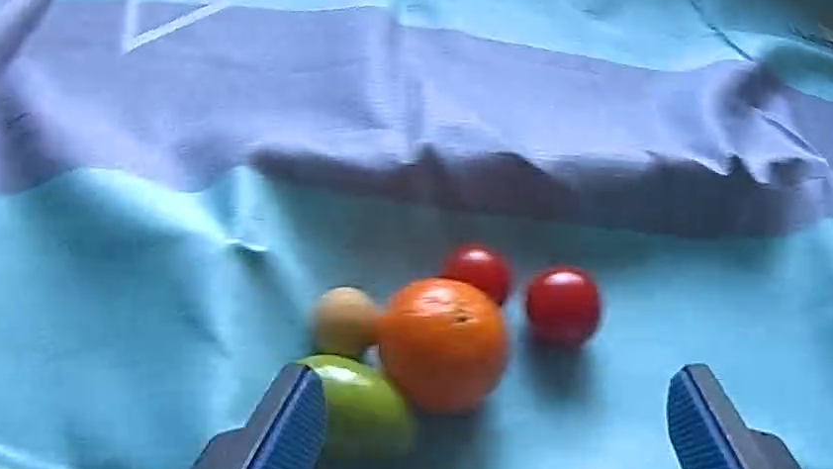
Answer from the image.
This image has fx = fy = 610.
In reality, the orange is 1.6 inches wide.
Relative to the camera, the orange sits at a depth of 7.4 inches.
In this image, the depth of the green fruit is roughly 6.9 inches.
